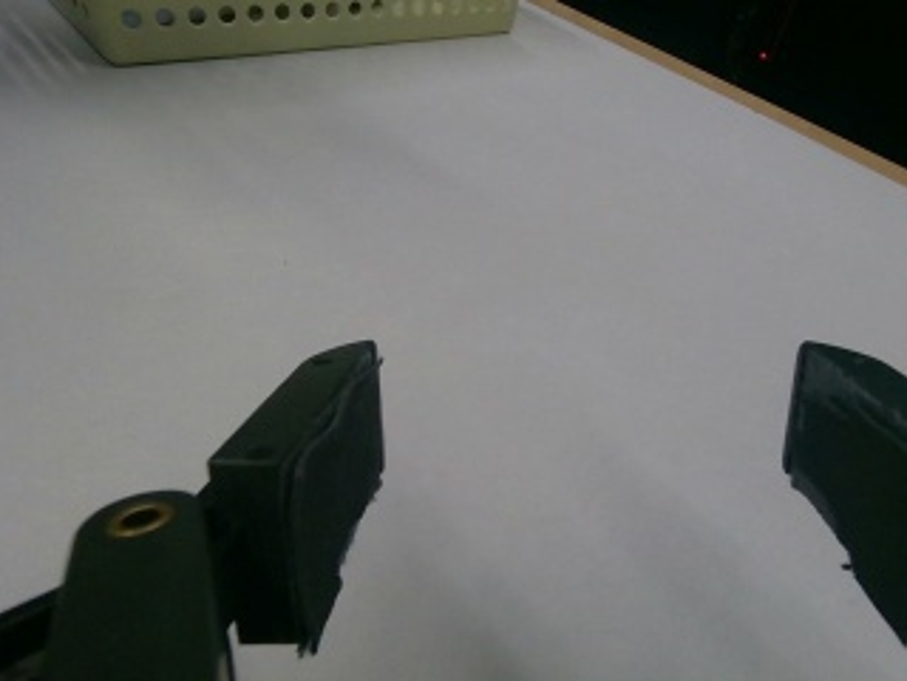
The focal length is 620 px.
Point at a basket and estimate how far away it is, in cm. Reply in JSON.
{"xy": [284, 29], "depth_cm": 34.0}
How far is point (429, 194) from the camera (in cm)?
26.9
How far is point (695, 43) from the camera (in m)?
1.541
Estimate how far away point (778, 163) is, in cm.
37.2
